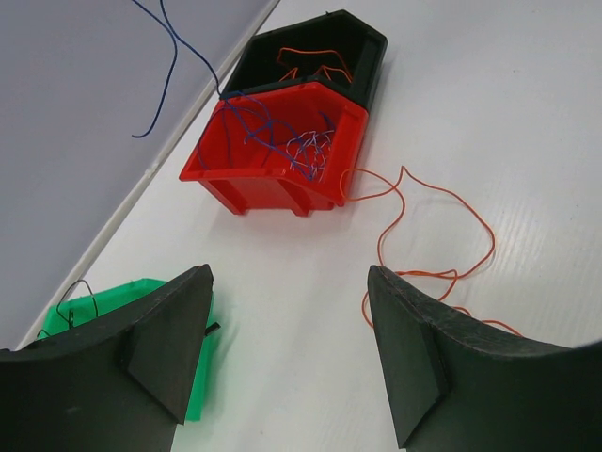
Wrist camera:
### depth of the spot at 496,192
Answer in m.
I'd estimate 0.318 metres.

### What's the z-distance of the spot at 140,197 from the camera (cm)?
The camera is 57.1 centimetres from the spot at 140,197.

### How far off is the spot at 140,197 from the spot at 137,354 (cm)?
Looks like 54.0 centimetres.

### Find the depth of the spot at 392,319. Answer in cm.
10.9 centimetres or so.

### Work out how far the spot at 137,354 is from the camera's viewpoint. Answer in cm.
Roughly 8.3 centimetres from the viewpoint.

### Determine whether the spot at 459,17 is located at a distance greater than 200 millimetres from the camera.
yes

